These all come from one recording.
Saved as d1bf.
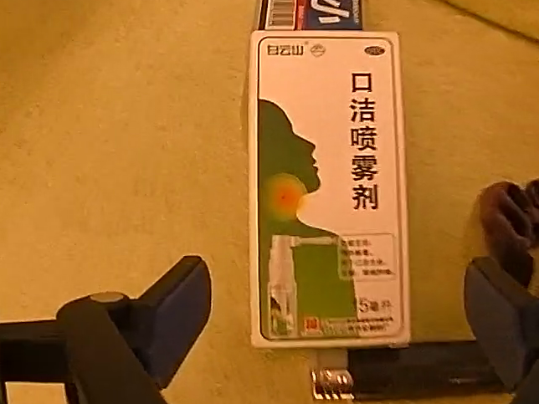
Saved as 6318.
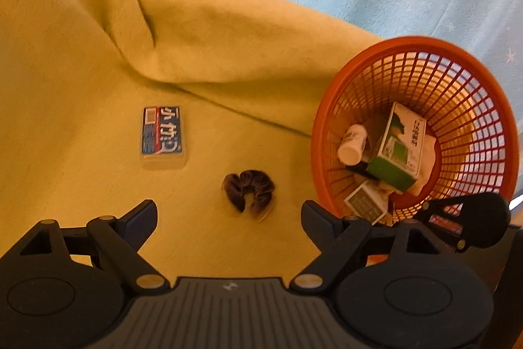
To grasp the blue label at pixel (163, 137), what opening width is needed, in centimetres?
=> about 5 cm
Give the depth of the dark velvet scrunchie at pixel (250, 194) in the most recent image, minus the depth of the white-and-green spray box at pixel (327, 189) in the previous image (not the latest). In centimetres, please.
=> 10 cm
